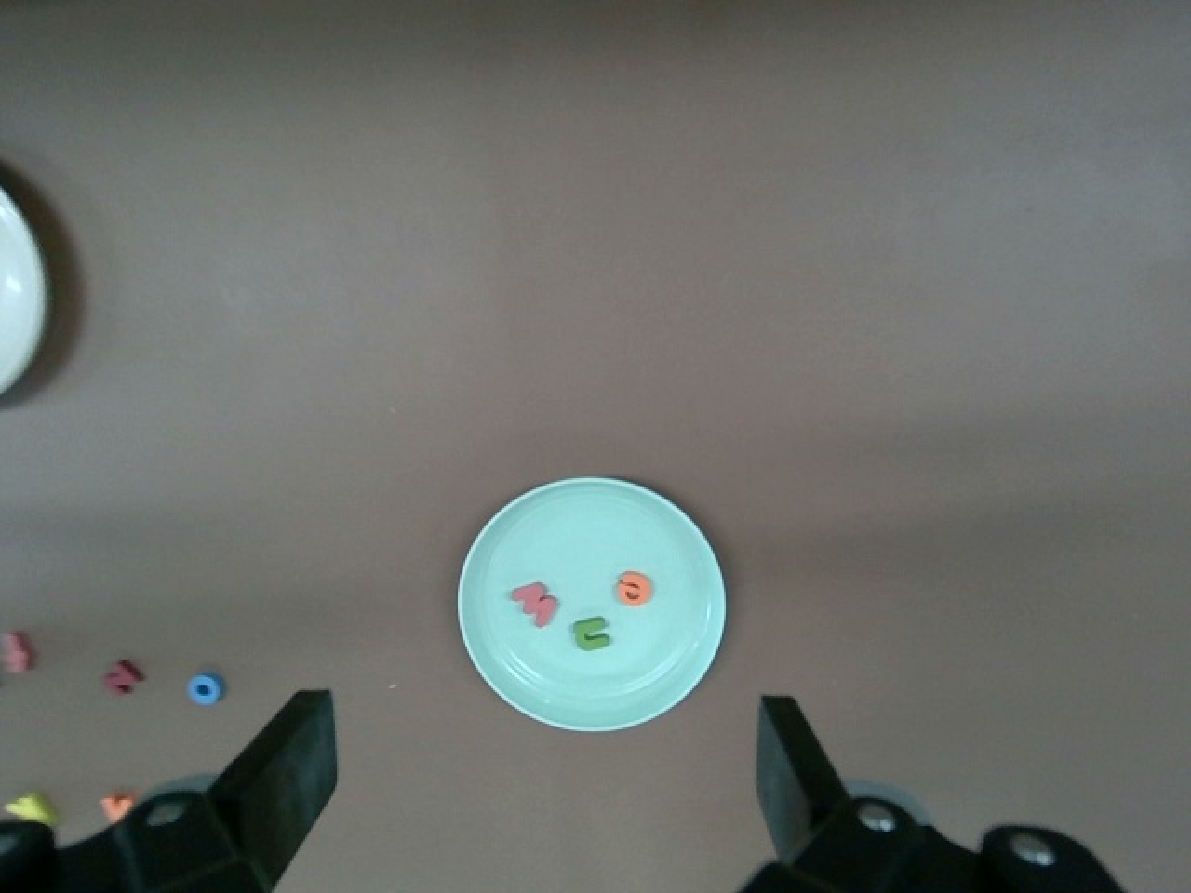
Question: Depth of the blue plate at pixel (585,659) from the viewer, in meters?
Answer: about 0.561 meters

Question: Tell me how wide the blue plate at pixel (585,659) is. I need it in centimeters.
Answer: about 19.9 centimeters

